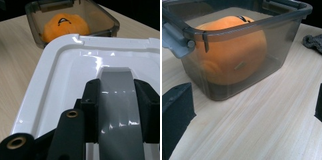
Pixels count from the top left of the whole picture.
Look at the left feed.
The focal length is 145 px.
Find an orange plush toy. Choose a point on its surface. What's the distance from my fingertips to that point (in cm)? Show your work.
Where the fingertips would meet: pixel (113, 88), depth ~ 11.2 cm
Orange plush toy: pixel (62, 24), depth ~ 33.2 cm
Ahead = object depth - fingertip depth = 33.2 - 11.2 = 22.0 cm
Right of the fingertips ~ -10.0 cm
Down from the fingertips ~ -13.3 cm
Total distance = sqrt(ahead**2 + right**2 + down**2) = sqrt(22.0**2 + (-10.0)**2 + (-13.3)**2) = 27.6 cm
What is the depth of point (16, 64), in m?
0.404
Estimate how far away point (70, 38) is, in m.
0.180
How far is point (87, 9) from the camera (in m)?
0.405
